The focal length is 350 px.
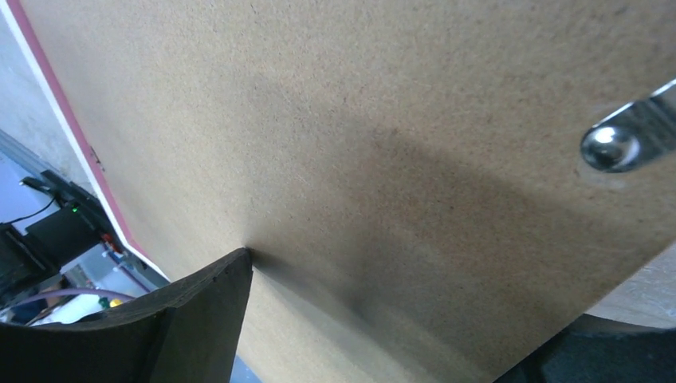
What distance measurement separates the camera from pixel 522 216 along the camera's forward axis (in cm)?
5.8

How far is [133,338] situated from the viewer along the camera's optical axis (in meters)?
0.064

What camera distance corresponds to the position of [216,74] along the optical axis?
97 millimetres

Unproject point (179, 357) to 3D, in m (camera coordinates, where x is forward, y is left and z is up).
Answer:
(0.082, 0.040, -0.039)

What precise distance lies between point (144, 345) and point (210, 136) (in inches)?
2.90

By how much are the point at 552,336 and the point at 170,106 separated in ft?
0.465

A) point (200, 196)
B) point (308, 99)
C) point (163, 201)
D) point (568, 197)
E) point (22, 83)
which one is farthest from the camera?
point (22, 83)

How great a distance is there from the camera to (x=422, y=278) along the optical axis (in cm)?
8.4

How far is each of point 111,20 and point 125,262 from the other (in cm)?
46.0

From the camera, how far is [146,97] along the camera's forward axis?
14.7cm

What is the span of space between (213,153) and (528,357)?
0.114 m

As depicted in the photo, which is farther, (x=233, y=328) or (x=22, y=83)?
(x=22, y=83)

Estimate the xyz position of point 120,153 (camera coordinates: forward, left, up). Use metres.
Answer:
(0.224, 0.146, 0.028)

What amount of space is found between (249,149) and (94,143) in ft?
0.717

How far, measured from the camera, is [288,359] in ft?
0.664

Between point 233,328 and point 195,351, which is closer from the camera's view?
point 195,351

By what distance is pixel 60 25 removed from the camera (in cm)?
17.9

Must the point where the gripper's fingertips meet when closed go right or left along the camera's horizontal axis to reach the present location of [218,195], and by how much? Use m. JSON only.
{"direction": "left", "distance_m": 0.051}

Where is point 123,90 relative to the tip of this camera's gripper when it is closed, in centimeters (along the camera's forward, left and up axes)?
(1.6, 10.4, 7.7)

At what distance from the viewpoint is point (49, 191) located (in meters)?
0.479

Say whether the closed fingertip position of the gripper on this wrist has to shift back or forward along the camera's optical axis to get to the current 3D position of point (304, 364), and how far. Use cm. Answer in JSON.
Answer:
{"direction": "forward", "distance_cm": 3.8}

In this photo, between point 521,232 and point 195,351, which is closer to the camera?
point 521,232

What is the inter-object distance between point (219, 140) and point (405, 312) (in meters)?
0.081

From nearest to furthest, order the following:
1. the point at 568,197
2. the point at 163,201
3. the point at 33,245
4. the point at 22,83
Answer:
the point at 568,197 < the point at 163,201 < the point at 22,83 < the point at 33,245

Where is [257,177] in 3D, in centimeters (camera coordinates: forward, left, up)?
(11.2, 2.8, 0.6)

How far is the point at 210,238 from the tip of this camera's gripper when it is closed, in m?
0.078

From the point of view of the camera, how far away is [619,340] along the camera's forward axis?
0.047m
